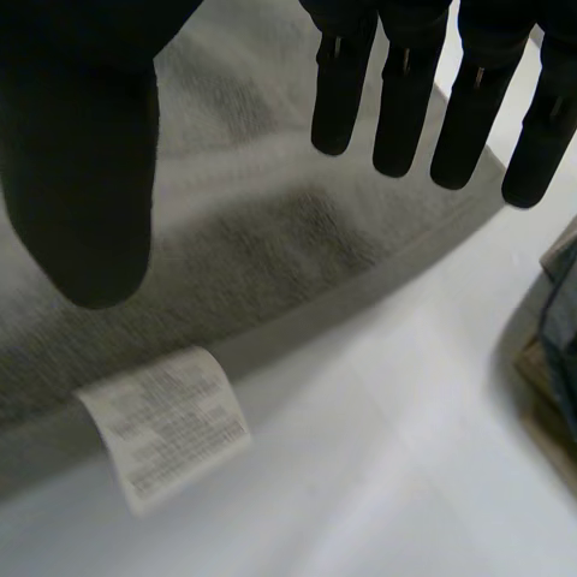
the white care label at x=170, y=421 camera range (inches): 6.9
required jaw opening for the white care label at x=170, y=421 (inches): 2.0
